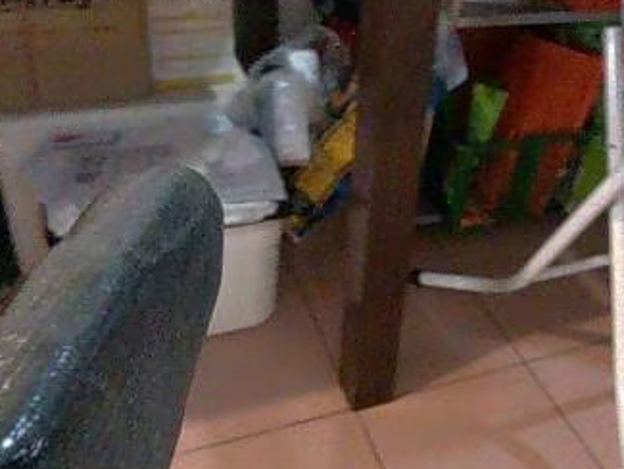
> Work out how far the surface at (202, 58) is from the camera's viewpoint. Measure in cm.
125.4 centimeters
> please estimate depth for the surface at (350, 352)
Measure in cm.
106.5 centimeters
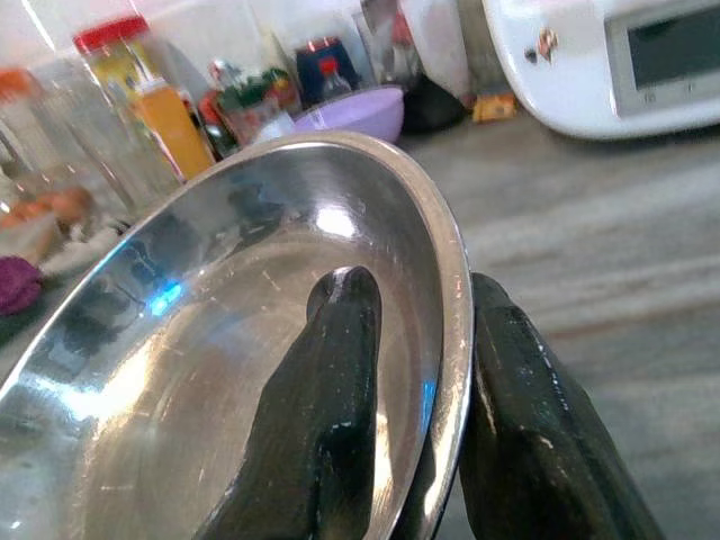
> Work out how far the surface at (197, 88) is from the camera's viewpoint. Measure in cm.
69.2 centimeters
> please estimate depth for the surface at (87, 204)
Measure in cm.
70.7 centimeters
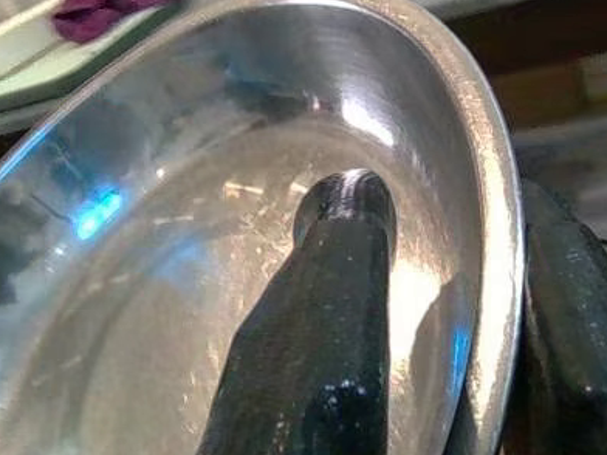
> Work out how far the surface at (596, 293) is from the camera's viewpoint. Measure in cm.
6.6 centimeters
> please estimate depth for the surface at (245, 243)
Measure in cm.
16.6 centimeters
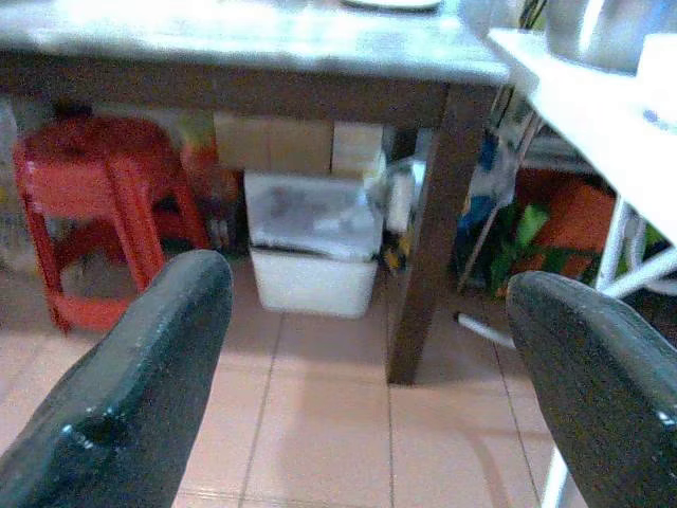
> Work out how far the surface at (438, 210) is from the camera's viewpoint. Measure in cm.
68.8 centimeters
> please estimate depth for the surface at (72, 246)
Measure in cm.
109.9 centimeters
